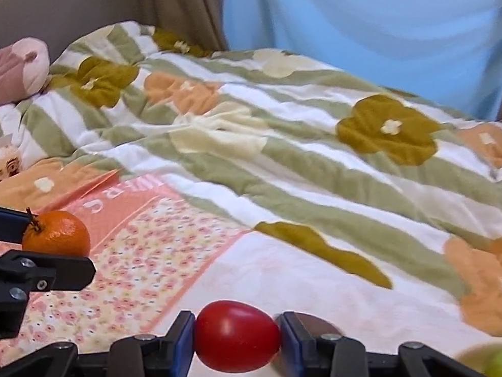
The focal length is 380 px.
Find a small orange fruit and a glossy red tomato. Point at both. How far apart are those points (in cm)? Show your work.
Small orange fruit: pixel (56, 231), depth ≈ 17.7 cm
Glossy red tomato: pixel (236, 336), depth ≈ 13.0 cm
Offset across the image ≈ 9.8 cm
Depth offset = 17.7 − 13.0 = 4.7 cm
Straight-line distance = √(offset across the image² + depth offset²) = √(9.8² + 4.7²) = 10.9 cm
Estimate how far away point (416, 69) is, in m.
1.20
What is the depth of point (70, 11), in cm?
113.1
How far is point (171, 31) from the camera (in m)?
1.44
